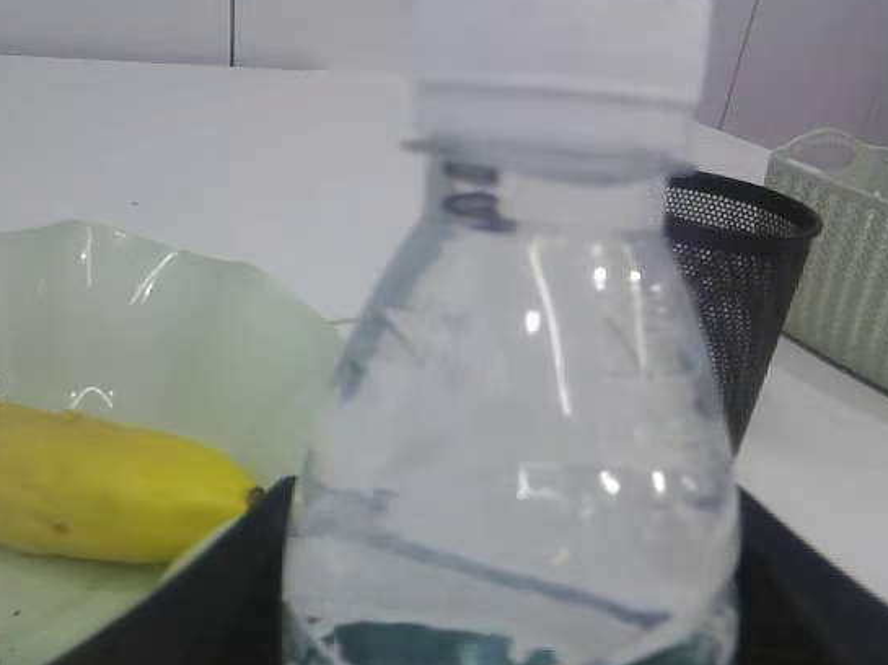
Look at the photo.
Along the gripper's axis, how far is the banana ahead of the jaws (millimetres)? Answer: roughly 89 mm
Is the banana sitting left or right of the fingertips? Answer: left
